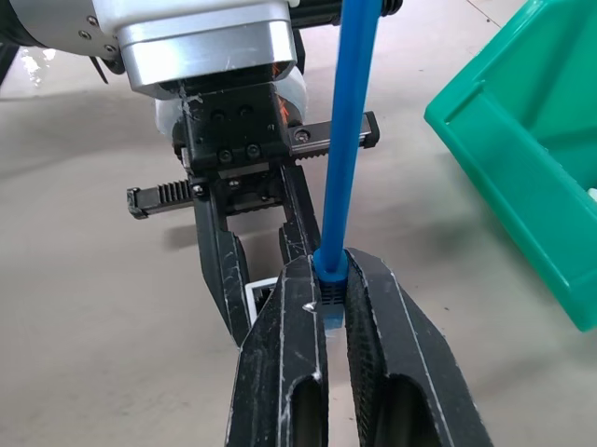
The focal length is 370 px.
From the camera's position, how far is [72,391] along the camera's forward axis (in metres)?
0.135

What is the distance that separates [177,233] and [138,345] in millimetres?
54

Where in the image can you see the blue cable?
(351, 120)

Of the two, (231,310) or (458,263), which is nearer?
(231,310)

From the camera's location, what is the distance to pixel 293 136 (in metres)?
0.146

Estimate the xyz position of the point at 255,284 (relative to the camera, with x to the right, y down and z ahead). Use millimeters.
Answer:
(-13, 20, 121)

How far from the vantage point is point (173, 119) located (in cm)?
14.0

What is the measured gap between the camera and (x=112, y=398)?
0.133 meters

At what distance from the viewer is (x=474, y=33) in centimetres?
26.6

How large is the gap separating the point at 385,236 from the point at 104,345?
12.7cm

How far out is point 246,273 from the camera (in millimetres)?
131

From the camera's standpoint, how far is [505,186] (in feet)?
0.476

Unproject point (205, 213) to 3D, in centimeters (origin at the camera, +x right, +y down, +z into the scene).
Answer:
(-3.3, -0.4, 13.5)

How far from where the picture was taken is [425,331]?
0.214 ft

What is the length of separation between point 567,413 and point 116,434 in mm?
153

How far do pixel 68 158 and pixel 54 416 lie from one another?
0.465ft

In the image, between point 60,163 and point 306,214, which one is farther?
point 60,163

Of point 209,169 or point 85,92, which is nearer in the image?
point 209,169
